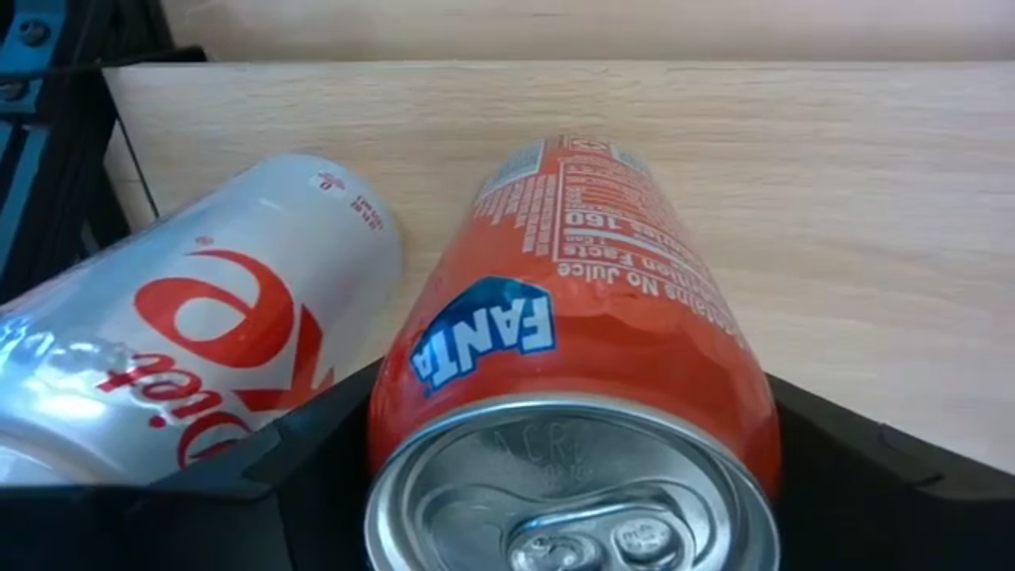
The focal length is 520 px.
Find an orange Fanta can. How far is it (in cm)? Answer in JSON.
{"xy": [579, 343], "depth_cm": 6.4}
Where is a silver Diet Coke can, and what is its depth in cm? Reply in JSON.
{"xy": [192, 343], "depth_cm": 9.5}
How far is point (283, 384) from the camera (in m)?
0.11
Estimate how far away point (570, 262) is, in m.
0.07
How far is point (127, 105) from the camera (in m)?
0.17
